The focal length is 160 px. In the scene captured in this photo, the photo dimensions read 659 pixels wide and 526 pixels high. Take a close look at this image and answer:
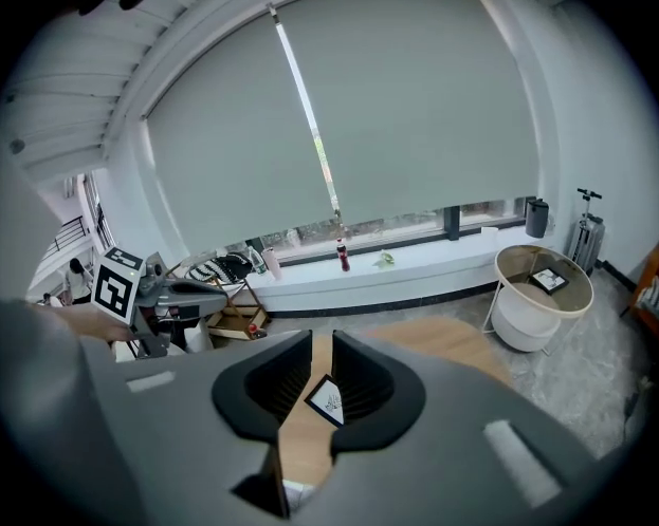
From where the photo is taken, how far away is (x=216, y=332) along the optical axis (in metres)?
1.35

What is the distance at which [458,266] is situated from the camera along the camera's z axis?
91.0cm

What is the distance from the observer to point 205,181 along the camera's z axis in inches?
41.96

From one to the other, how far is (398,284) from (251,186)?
1289 millimetres

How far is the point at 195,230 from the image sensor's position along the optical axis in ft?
4.40

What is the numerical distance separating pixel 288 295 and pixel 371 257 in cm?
72.7

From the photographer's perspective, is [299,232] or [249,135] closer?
[249,135]

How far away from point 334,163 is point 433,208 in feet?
2.36

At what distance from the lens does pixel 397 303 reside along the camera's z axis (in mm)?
1145

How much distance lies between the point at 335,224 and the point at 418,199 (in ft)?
2.15

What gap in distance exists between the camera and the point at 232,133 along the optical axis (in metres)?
0.86

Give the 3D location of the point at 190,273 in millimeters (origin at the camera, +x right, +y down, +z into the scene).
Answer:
(-984, 80, 918)

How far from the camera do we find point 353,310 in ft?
4.07

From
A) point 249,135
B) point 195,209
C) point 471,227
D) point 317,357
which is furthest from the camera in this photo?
point 195,209

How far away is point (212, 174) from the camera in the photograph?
1033 millimetres

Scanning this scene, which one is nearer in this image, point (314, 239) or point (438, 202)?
point (438, 202)

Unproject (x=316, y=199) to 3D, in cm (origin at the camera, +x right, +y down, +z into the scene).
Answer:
(-8.6, -44.0, 104.5)
